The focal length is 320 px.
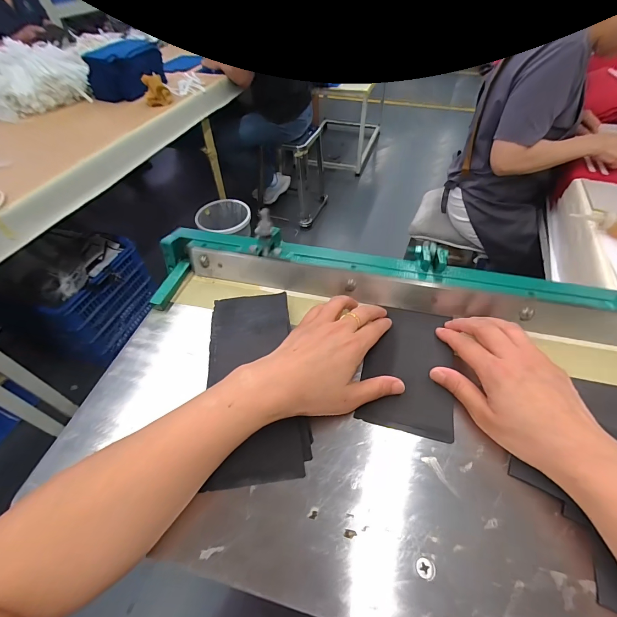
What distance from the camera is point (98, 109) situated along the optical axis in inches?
51.78

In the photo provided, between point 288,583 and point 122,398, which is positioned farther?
point 122,398

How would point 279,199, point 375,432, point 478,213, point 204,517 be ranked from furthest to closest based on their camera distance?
point 279,199 > point 478,213 > point 375,432 > point 204,517

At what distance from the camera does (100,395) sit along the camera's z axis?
308mm

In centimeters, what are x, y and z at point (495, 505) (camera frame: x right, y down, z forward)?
(14.1, 14.8, 24.1)

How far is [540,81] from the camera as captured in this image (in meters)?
0.694

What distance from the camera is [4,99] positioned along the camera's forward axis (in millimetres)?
1073

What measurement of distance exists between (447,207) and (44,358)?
162.8cm

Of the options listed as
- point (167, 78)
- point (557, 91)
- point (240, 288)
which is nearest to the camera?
point (240, 288)

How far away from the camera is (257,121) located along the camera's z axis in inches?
61.86

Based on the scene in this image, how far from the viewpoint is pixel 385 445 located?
27.3 centimetres

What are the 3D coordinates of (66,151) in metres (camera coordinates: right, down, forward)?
(-0.968, -0.627, 1.279)

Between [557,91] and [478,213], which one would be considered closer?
[557,91]

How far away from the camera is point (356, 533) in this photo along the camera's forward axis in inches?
9.27

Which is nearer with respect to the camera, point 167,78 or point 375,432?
point 375,432

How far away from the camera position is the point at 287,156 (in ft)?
6.632

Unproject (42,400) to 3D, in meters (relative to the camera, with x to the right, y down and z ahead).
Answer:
(-0.932, 0.320, 1.120)

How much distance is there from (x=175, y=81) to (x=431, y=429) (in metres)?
1.693

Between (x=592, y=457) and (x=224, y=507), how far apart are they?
264 mm

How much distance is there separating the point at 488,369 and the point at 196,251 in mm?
332

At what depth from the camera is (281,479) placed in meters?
0.259

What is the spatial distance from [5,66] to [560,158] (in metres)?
1.731

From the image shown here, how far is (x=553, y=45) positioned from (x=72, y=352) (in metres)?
1.775
